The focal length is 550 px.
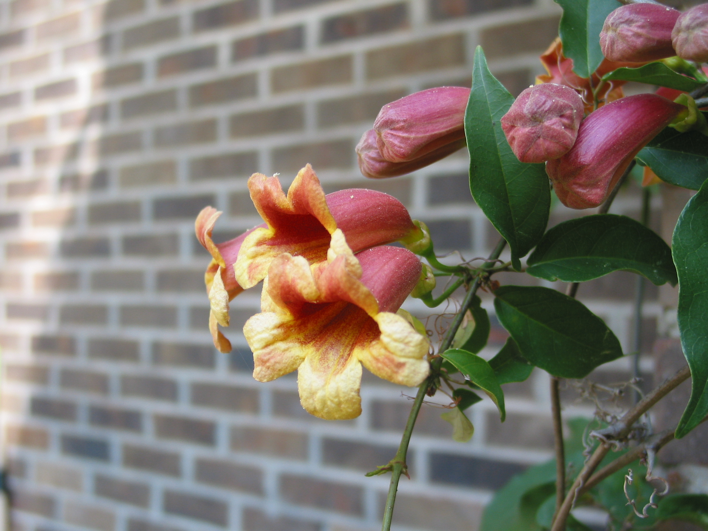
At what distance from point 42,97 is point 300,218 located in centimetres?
129

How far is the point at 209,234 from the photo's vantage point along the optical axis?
34 centimetres

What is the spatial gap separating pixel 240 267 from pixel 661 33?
0.26 m

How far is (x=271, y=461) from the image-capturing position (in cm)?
107

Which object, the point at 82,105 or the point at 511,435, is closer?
the point at 511,435

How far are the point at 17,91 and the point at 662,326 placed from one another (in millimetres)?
1496

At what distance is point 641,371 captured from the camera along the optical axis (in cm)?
76

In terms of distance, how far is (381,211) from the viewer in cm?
33

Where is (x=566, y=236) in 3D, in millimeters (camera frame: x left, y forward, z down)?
(-128, 334, -18)

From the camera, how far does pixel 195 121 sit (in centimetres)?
115

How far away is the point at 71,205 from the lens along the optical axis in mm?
1305

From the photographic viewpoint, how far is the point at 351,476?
992 mm

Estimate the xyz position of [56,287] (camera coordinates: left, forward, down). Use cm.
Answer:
(72, 133, 5)

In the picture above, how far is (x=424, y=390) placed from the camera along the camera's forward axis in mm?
286

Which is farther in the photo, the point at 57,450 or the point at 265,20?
the point at 57,450

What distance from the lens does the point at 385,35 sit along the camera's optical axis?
0.94 meters

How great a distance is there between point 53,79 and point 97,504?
100 centimetres

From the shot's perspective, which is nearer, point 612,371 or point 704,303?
point 704,303

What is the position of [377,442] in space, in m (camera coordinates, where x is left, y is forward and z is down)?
(-0.04, 0.96, 0.31)

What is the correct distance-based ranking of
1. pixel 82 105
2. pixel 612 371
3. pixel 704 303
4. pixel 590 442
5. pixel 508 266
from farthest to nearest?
pixel 82 105 > pixel 612 371 > pixel 590 442 > pixel 508 266 > pixel 704 303

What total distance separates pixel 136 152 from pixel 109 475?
28.9 inches

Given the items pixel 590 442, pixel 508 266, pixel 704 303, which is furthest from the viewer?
pixel 590 442

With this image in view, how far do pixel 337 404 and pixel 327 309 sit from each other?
0.06 m
